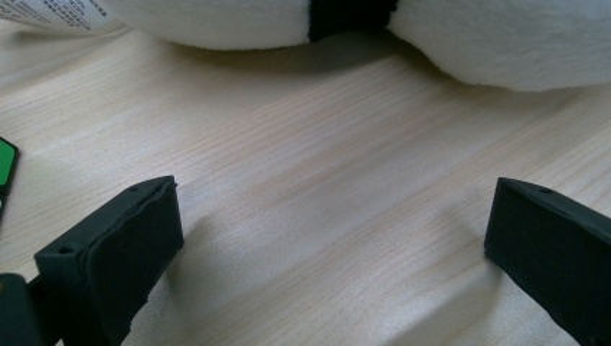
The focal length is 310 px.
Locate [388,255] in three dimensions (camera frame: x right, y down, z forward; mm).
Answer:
(26, 26, 96)

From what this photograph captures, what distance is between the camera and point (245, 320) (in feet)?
0.289

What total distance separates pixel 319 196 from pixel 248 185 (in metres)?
0.024

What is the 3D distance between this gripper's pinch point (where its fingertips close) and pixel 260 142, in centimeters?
3.2

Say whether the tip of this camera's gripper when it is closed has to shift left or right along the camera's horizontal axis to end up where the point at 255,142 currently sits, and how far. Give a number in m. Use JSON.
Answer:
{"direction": "left", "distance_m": 0.028}

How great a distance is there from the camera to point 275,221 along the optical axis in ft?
0.331

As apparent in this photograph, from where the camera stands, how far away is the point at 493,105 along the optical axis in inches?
4.80

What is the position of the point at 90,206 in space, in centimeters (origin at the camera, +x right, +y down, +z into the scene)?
(-7.1, 1.1, 10.3)

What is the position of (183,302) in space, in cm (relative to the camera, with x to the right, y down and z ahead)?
(-3.5, 3.8, 9.0)

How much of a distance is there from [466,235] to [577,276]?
0.037 meters

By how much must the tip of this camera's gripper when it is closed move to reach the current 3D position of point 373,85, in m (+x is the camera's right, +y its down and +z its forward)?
(0.018, -0.042, 0.013)

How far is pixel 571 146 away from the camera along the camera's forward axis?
0.114 metres

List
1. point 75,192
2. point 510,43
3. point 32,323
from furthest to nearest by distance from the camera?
point 75,192
point 510,43
point 32,323

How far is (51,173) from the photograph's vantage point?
0.354 ft

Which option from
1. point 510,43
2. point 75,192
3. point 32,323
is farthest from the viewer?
point 75,192

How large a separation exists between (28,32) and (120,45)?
43 mm

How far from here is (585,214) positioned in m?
0.064

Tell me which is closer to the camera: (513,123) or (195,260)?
(195,260)

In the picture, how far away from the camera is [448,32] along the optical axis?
9.2cm

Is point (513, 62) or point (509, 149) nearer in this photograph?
point (513, 62)

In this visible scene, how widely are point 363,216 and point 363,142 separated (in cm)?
2.9

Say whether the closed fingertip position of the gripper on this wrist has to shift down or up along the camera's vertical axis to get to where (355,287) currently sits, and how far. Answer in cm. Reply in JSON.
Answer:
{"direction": "down", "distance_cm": 2.8}

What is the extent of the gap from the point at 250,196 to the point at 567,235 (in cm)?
8.3

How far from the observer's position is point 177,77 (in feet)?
0.417

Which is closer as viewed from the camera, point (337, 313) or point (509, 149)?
point (337, 313)

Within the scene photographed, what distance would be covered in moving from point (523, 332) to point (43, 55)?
7.96 inches

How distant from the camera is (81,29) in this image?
0.135 m
